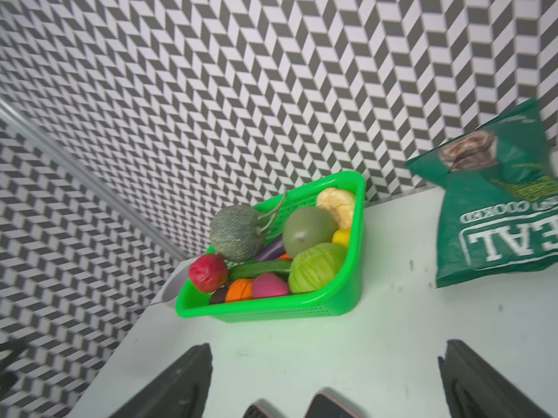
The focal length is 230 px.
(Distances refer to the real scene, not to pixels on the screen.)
Question: The point at (197, 237) to the point at (224, 44), how far?
Answer: 0.553 meters.

Question: The point at (297, 288) and the point at (197, 237): how much farther off is the second one?
Answer: 0.496 meters.

Question: What's the depth of the point at (477, 290) in this frame?
Answer: 0.248 meters.

Question: Depth to the point at (463, 223), please.
Answer: 0.265 meters.

Question: Does the point at (527, 21) sit beyond the 0.5 meters mark from the camera? (yes/no)
Answer: No.

Question: How far back from the lens is the point at (224, 44)?
Answer: 0.394 meters.

Question: distance from the point at (449, 32) to the point at (463, 223)?
Answer: 0.237 meters.

